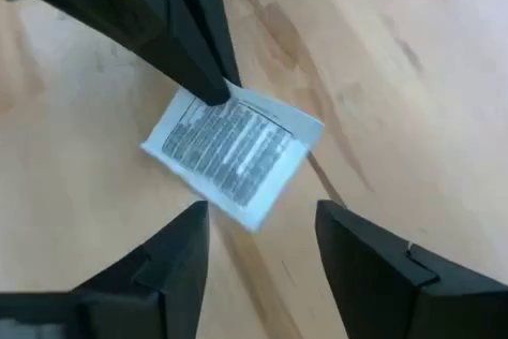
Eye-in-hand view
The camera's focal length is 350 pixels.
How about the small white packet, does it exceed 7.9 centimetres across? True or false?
False

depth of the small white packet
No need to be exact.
The camera is 14 centimetres from the small white packet.

